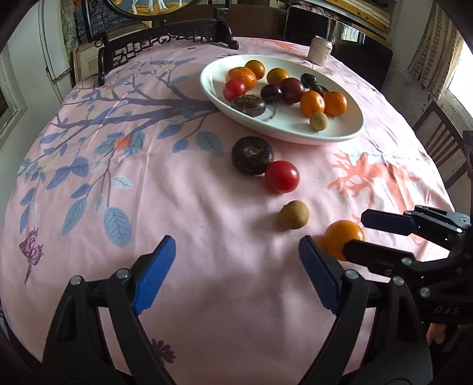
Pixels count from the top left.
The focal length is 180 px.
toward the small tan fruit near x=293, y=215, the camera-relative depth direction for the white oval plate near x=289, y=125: closer
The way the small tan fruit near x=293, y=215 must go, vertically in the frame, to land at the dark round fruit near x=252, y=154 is up.
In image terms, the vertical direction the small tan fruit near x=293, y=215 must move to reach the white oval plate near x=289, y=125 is up.
